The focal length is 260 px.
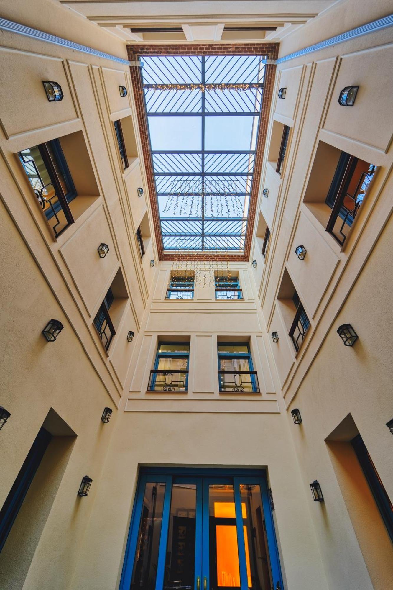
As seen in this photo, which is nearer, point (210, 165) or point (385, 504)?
point (385, 504)

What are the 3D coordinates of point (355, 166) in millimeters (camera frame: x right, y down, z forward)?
(1749, -1411, 2875)

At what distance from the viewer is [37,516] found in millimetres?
2469

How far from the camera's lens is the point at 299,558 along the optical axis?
296cm

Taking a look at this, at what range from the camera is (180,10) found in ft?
11.4

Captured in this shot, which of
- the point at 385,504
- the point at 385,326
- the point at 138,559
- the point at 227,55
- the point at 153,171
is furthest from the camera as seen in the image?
the point at 153,171

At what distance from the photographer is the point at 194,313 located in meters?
6.15

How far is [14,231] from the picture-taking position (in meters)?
2.04

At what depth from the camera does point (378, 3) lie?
2.11 meters

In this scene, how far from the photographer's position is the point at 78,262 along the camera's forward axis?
3.07 meters

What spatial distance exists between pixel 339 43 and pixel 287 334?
360 cm

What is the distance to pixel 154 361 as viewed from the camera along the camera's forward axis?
5.31 metres

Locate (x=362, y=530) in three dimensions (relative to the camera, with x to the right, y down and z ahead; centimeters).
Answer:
(148, 209, 233)

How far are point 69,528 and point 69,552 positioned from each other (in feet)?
0.80

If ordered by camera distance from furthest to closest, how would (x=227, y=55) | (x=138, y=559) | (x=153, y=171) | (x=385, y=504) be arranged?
(x=153, y=171)
(x=227, y=55)
(x=138, y=559)
(x=385, y=504)

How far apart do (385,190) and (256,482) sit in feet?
12.9

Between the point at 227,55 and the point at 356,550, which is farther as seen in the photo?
the point at 227,55

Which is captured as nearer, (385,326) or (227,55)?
(385,326)

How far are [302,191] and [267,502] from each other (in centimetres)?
437

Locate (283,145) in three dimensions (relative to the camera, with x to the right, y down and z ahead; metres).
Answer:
(1.69, -2.89, 5.08)

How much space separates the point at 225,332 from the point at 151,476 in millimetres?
2935

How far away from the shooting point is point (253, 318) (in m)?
6.00

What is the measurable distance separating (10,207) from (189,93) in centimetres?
515
